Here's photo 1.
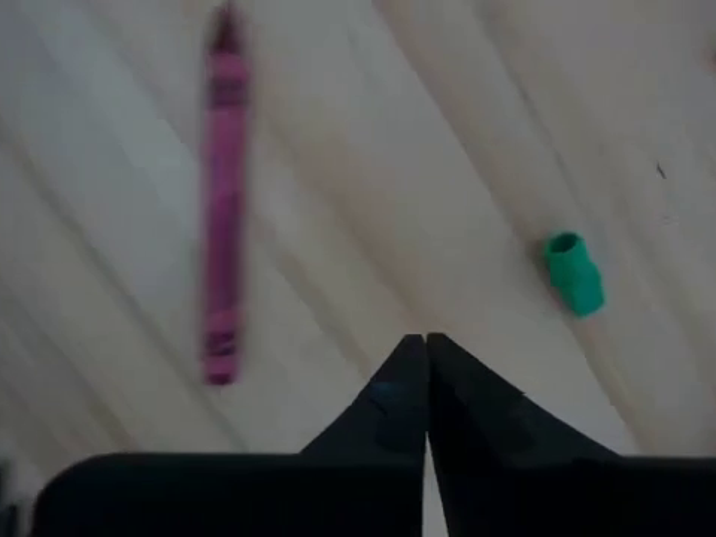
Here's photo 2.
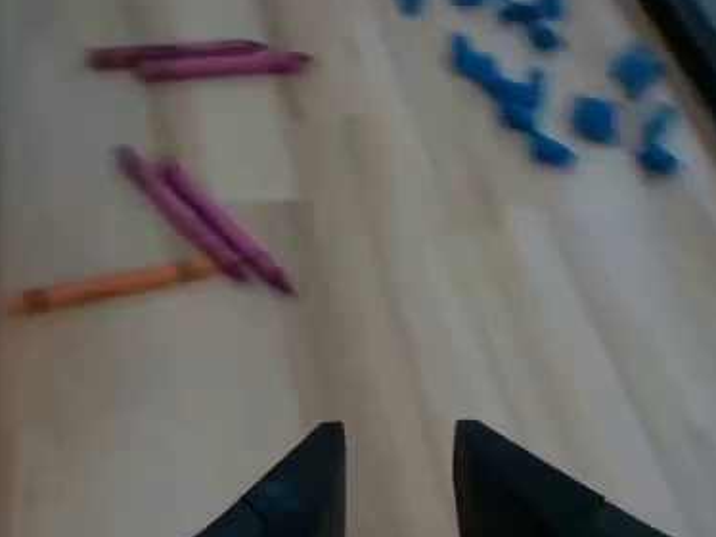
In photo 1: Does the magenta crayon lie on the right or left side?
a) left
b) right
a)

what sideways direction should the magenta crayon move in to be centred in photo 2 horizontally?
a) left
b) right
b)

